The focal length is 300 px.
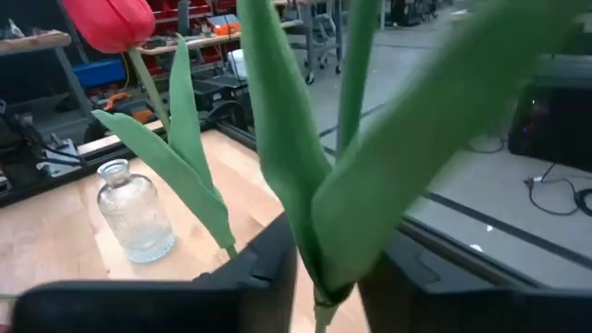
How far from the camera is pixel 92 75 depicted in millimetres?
3168

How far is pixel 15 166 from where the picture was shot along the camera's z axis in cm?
51.7

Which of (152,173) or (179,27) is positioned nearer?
(152,173)

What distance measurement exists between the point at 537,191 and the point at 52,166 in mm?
2210

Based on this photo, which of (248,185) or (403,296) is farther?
(248,185)

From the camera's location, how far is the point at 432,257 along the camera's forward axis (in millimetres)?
69

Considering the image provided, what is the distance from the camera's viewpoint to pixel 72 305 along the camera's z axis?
3.5 cm

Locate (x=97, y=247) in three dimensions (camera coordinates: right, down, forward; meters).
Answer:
(-0.274, 0.109, 0.406)

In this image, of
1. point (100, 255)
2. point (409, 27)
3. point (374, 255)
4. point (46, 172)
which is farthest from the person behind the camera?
point (409, 27)

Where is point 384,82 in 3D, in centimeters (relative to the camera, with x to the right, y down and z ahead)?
(102.8, -100.8, 353.7)

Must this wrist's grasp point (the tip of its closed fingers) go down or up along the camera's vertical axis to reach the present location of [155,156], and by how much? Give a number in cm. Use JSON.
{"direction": "up", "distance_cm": 2.4}

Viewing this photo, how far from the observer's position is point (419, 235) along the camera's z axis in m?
0.357

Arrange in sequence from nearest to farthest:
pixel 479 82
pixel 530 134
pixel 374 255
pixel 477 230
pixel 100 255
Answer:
pixel 479 82
pixel 374 255
pixel 100 255
pixel 477 230
pixel 530 134

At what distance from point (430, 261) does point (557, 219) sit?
78.10 inches

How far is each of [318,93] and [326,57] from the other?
114.8 centimetres

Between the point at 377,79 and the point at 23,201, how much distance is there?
3657 mm

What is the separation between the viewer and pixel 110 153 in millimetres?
624

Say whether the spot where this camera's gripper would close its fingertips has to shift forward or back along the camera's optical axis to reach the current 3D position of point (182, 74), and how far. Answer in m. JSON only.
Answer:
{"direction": "forward", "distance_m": 0.044}

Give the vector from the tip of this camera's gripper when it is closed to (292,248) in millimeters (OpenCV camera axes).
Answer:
(-12, 2, -31)

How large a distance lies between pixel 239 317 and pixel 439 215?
181.0 cm

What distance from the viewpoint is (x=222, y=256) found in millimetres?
371

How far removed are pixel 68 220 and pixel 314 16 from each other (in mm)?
3752

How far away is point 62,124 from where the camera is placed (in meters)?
2.263

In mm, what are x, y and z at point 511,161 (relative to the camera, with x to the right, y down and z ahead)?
(1459, -44, 2017)

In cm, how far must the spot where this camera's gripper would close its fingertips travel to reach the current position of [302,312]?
22.7

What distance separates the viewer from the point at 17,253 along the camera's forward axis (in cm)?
41.0

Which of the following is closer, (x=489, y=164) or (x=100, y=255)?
(x=100, y=255)
